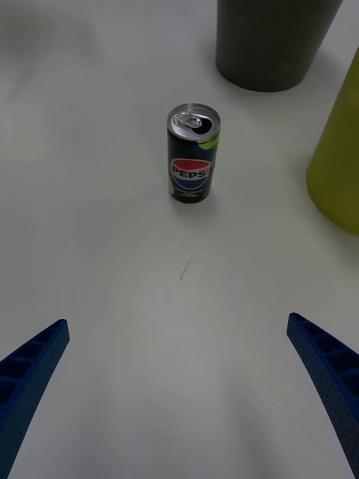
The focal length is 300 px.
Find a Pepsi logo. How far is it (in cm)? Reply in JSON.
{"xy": [186, 174], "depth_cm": 31.3}
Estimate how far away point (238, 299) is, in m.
0.304
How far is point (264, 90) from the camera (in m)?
0.465
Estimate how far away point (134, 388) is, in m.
0.259
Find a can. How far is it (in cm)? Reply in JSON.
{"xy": [192, 137], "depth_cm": 27.5}
